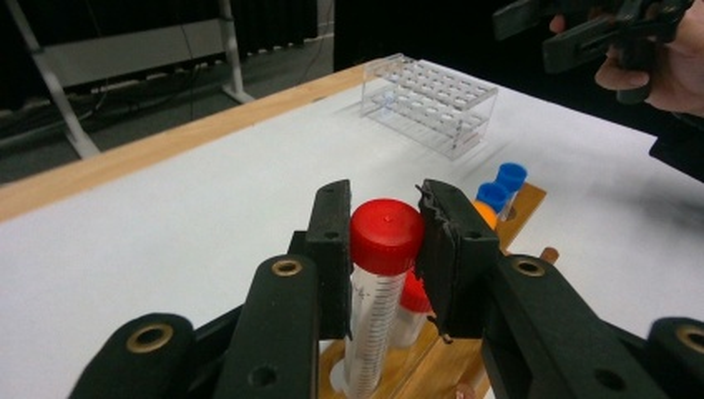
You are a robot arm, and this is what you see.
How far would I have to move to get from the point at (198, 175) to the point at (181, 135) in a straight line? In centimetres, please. about 13.4 cm
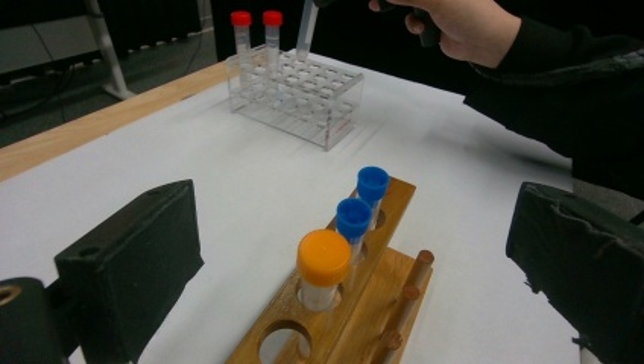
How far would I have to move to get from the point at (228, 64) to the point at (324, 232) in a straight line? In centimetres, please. about 34.8 cm
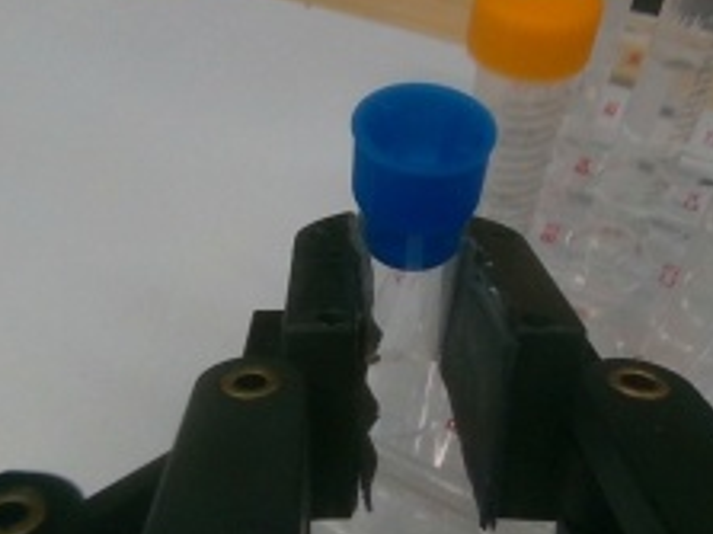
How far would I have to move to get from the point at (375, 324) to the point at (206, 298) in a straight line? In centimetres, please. about 14.7 cm
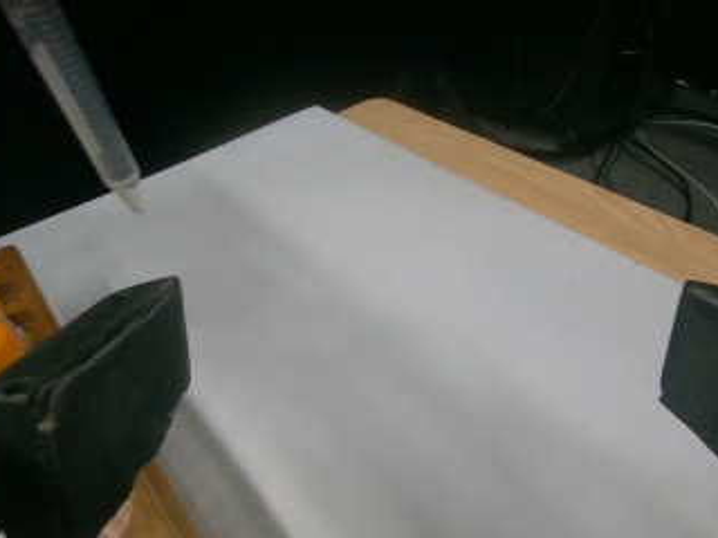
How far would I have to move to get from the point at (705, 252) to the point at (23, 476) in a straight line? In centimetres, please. about 44.7 cm
